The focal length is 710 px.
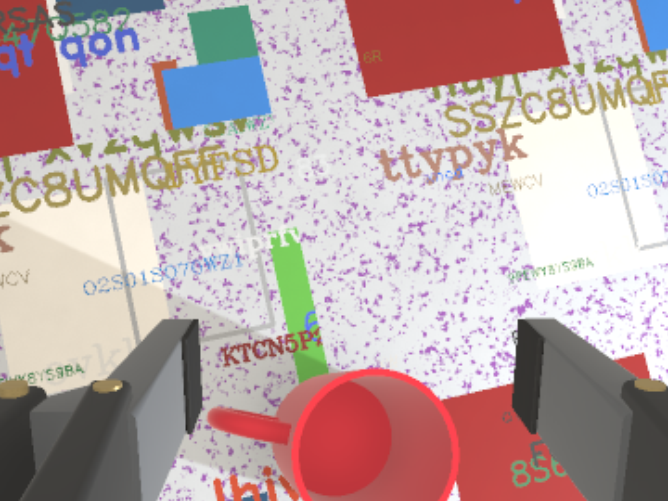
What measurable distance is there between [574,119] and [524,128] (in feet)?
0.11

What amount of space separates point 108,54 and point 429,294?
23.3cm

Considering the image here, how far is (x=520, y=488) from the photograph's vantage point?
40.5cm

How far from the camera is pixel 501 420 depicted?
16.20 inches

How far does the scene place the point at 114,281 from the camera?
390mm

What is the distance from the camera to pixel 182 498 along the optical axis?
374mm

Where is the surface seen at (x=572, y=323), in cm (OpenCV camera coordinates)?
(14.4, 4.5, 43.0)

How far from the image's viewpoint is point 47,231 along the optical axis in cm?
39.0

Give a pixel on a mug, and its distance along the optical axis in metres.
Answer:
(359,449), 0.390 metres

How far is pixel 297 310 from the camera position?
1.326ft

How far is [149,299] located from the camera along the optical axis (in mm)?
391

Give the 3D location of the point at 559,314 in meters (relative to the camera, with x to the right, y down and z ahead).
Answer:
(0.136, 0.039, 0.430)

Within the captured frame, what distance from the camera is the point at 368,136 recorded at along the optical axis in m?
0.43
